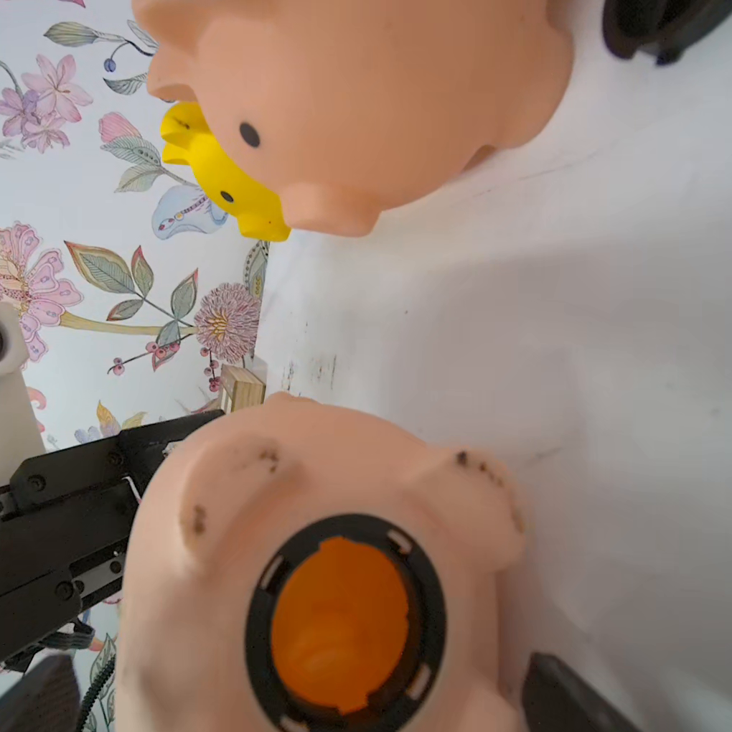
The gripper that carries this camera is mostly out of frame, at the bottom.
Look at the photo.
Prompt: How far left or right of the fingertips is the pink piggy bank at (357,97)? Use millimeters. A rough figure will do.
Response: Right: 13 mm.

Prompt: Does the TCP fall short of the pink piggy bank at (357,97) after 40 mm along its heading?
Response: Yep.

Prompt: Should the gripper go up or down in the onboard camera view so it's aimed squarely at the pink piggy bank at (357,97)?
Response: Up.

